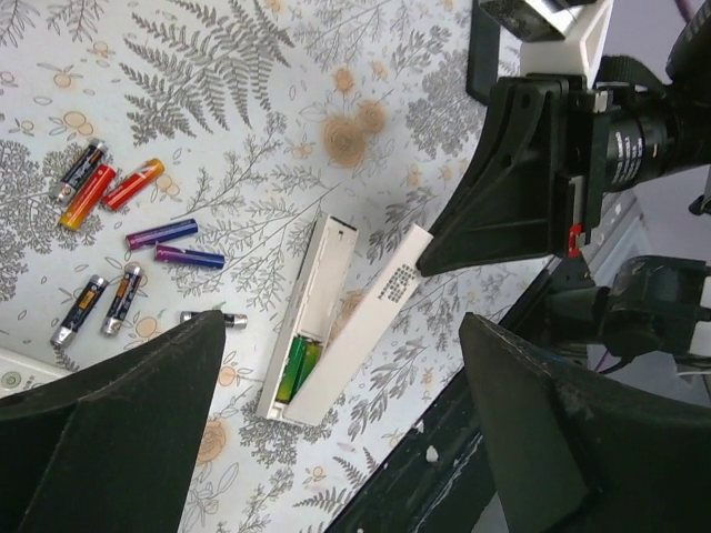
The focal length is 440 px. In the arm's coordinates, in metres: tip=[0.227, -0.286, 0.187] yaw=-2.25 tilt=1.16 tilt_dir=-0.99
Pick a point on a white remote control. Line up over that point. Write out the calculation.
White remote control: at (23, 372)
Spot straight below the gripper: (200, 336)
Error right in the image ≈ -0.093 m
Error up in the image ≈ -0.021 m
Image right, in the arm's axes = (cos(yaw), sin(yaw)) = (cos(-2.25), sin(-2.25)) = (-0.628, -0.778)
Image up, in the arm's axes = (-sin(yaw), cos(yaw)) = (0.778, -0.628)
Move = error right · image right + error up · image up = -0.093 · (-0.628, -0.778) + (-0.021) · (0.778, -0.628) = (0.042, 0.086) m
Goal = tip + move = (0.227, -0.286) + (0.042, 0.086) = (0.269, -0.200) m
Length of the move = √(0.042² + 0.086²) = 0.096 m
Lined up already (within 0.02 m)? 0.096 ≥ 0.02, so no
